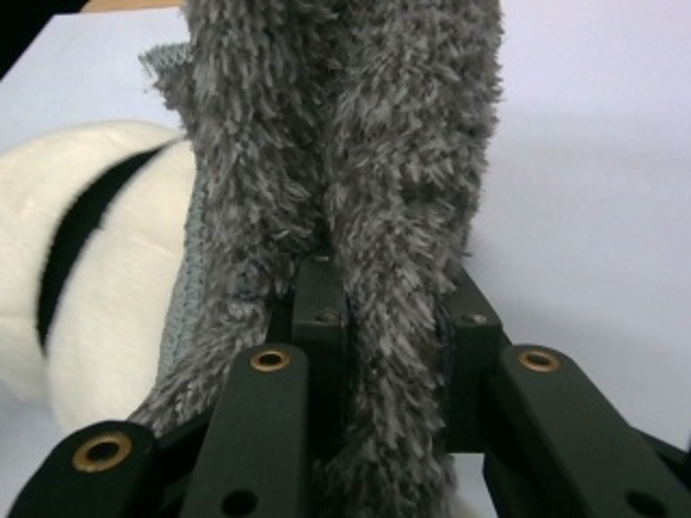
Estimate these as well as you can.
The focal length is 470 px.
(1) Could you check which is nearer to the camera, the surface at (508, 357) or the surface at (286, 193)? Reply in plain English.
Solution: Should be the surface at (508, 357).
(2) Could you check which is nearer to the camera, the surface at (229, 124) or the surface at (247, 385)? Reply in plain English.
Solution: Should be the surface at (247, 385).
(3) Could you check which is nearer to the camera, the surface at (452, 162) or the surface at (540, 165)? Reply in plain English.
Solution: Should be the surface at (452, 162).
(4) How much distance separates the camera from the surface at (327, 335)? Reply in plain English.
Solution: Somewhere near 7.6 cm.
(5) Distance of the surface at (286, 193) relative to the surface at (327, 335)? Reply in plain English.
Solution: Estimated: 3.3 cm.
